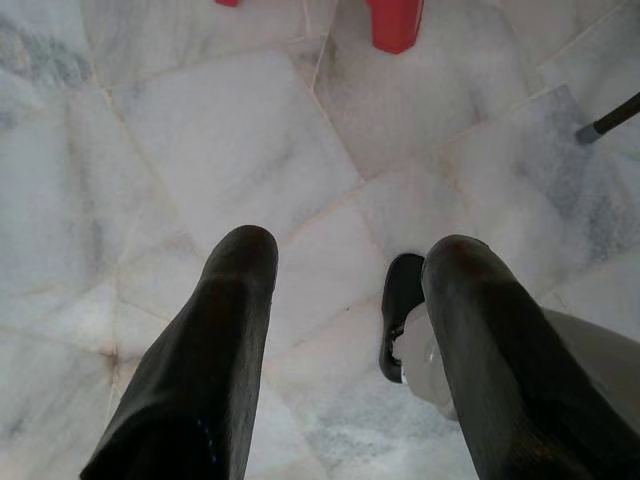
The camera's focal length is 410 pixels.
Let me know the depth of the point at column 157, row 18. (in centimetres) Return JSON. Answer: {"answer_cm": 66}
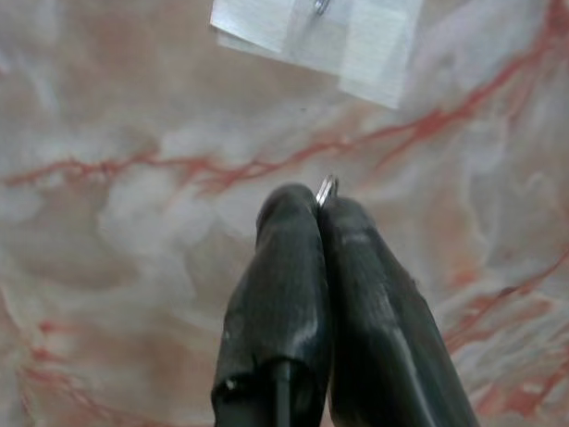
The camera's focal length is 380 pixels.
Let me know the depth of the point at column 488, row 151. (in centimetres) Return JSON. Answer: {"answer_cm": 22}
